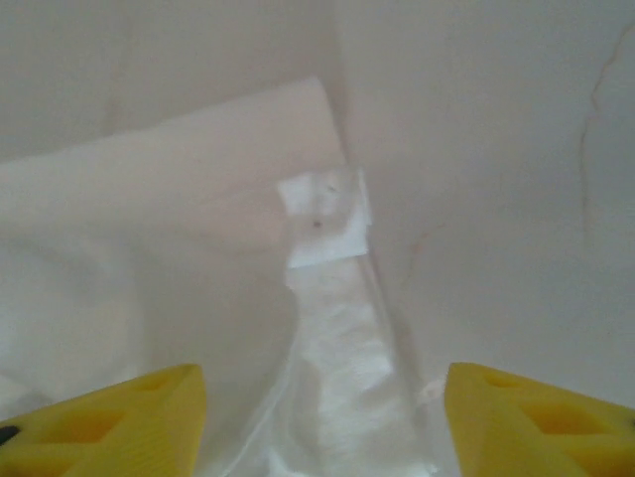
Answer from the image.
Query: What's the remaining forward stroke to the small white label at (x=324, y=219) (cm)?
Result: approximately 11.1cm
